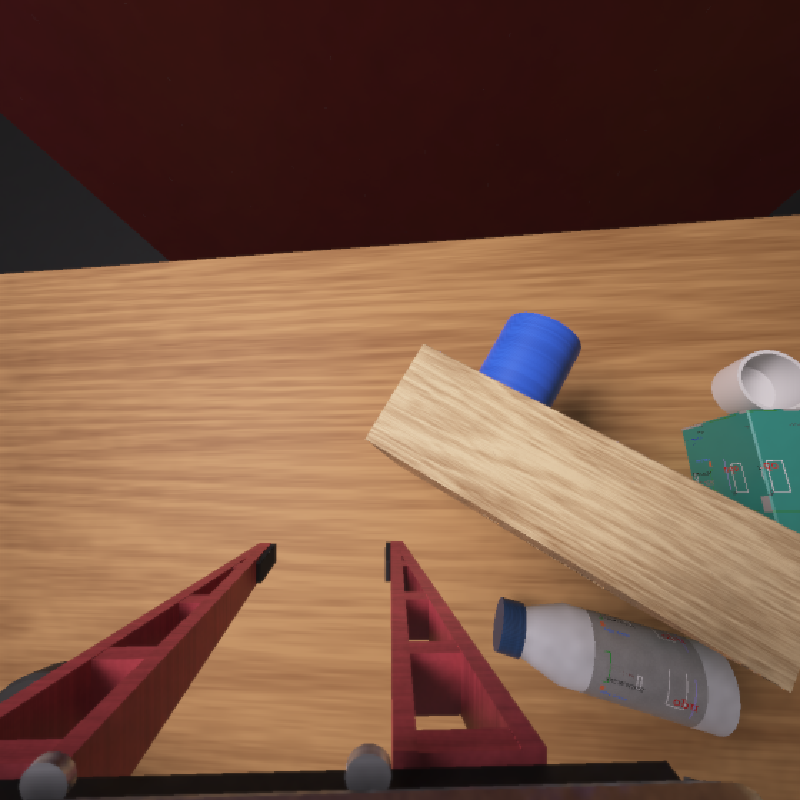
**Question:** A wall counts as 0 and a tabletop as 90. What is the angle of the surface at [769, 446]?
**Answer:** About 90 deg.

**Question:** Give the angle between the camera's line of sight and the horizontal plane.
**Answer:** About 74 deg.

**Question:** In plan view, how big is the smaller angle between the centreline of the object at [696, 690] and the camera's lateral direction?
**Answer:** About 14 deg.

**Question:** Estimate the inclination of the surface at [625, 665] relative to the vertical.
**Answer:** About 81 deg.

